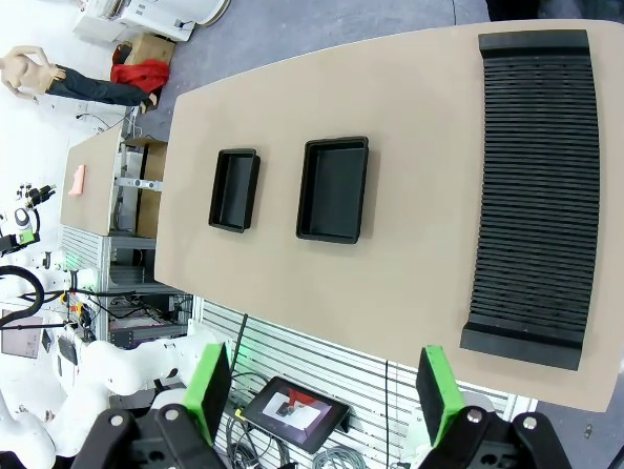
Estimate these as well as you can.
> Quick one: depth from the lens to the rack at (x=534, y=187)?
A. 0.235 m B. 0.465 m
B
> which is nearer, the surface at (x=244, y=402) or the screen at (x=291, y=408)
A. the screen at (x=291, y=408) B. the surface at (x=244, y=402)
A
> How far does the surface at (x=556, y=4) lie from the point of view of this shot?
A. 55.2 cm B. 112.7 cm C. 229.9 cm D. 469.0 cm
B
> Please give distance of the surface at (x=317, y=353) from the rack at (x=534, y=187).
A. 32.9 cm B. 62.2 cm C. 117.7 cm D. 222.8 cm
B
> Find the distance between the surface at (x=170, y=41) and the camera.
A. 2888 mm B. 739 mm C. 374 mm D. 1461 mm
A
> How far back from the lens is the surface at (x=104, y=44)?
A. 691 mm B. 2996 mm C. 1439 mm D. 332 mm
B
